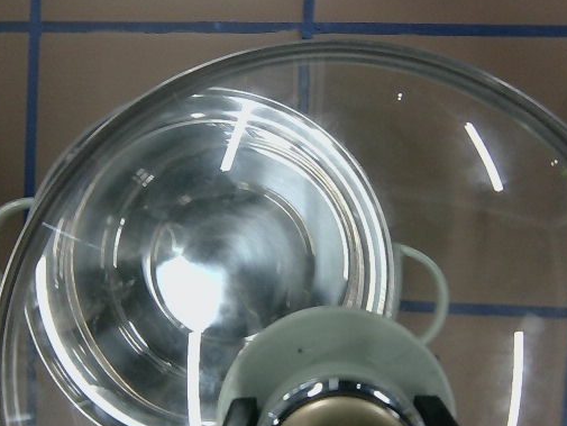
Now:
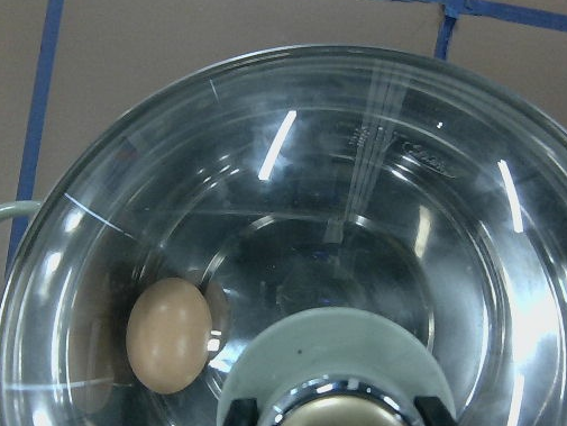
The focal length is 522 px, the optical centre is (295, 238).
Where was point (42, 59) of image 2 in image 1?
[29, 111]
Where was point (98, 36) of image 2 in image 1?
[65, 89]
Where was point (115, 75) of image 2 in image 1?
[81, 115]
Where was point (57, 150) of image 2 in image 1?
[48, 172]
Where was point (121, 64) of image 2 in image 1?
[84, 106]
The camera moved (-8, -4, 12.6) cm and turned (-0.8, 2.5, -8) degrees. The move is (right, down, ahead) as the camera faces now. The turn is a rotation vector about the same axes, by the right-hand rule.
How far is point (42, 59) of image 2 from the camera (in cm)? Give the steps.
Same point in image 1: (29, 111)
Lens distortion: small
Without the rotation = (29, 111) rotated by (0.8, -2.5, 8) degrees = (20, 62)
Parallax in x = 20 - 42 = -22 px
Pixels from centre = 20 - 295 = -275 px
Depth = (focal length * move right - pixels from centre * move ahead) / parallax = (522 * (-8) - (-275) * 12.6) / (-22) = (-4176 - (-3465)) / (-22) = -711 / (-22) = 32.3 cm
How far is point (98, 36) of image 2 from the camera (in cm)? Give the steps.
Same point in image 1: (65, 89)
Lens distortion: small
Without the rotation = (65, 89) rotated by (0.8, -2.5, 8) degrees = (60, 45)
Parallax in x = 60 - 98 = -38 px
Pixels from centre = 60 - 295 = -235 px
Depth = (focal length * move right - pixels from centre * move ahead) / parallax = (522 * (-8) - (-235) * 12.6) / (-38) = (-4176 - (-2961)) / (-38) = -1215 / (-38) = 32.0 cm
